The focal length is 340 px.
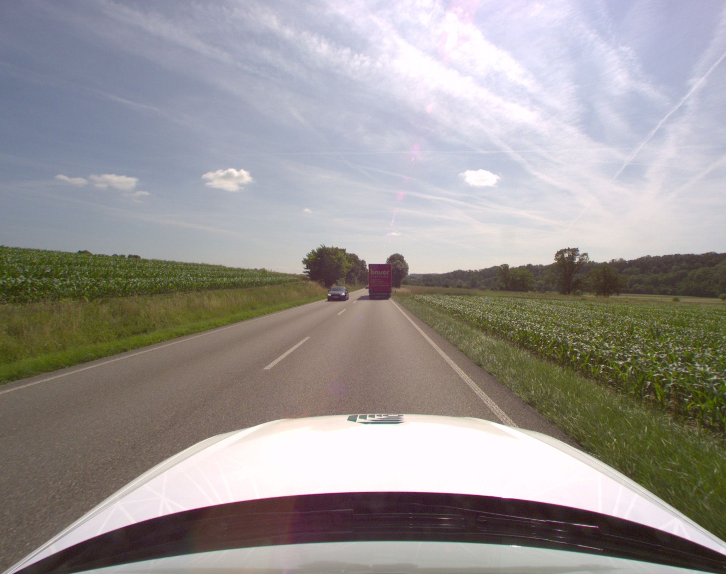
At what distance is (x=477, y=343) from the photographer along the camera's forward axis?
8609mm

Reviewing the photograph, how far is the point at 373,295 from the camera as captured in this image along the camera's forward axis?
37.7 m

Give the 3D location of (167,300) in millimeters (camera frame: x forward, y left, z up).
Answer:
(17109, 9626, -639)

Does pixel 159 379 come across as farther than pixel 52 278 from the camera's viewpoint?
No

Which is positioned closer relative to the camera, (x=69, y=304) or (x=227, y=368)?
(x=227, y=368)

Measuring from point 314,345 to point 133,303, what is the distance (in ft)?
33.8

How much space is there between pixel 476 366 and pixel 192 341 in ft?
25.7

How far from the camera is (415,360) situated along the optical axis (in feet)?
22.4

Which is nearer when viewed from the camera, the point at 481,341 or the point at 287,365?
the point at 287,365

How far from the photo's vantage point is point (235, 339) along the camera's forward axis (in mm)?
9897

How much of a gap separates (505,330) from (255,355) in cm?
911

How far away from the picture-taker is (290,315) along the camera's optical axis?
17.8 m

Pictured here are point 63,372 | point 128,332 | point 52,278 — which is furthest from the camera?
point 52,278

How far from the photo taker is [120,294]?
51.6 ft

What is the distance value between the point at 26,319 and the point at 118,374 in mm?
6009

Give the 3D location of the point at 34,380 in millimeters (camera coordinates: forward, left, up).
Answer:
(5966, 5570, -1565)

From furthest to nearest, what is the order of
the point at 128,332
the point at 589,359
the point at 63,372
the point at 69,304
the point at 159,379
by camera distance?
1. the point at 69,304
2. the point at 128,332
3. the point at 589,359
4. the point at 63,372
5. the point at 159,379

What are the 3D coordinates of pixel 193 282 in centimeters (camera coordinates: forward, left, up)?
(2209, 1079, 29)

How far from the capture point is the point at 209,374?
19.7 feet

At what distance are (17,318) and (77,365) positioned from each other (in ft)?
15.1

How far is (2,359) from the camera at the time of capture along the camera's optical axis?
24.1 ft

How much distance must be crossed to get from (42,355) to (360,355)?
6.45 m

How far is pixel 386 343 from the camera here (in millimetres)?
8893
